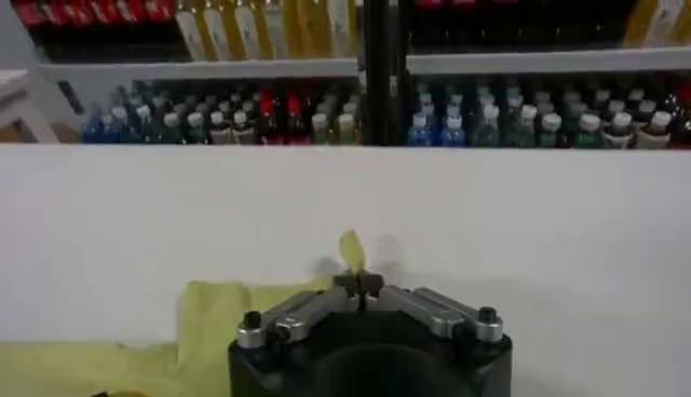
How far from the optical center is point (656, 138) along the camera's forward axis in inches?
30.24

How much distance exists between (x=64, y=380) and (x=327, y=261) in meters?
0.162

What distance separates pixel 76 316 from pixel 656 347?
340 millimetres

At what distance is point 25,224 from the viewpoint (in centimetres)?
30.6

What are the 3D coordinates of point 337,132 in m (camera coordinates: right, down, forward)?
(-0.033, -0.190, 0.930)

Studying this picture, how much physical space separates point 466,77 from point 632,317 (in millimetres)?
869

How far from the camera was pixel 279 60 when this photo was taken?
0.825 m

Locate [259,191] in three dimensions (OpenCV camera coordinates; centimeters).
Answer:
(-8.0, -1.3, 31.8)

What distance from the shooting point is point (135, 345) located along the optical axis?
20.8cm

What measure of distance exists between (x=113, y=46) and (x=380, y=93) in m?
0.703

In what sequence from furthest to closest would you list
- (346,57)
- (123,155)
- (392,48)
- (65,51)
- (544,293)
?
(65,51), (346,57), (392,48), (123,155), (544,293)

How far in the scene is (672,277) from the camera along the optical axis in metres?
0.219

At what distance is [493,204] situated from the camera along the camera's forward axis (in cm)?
28.2

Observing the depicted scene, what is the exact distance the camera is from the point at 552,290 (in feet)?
0.713

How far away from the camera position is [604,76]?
35.32 inches

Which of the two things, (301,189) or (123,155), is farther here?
(123,155)

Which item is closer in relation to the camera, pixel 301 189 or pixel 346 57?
pixel 301 189

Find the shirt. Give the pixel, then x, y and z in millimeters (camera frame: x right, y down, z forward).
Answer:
(163, 351), at (-108, 84, 205)
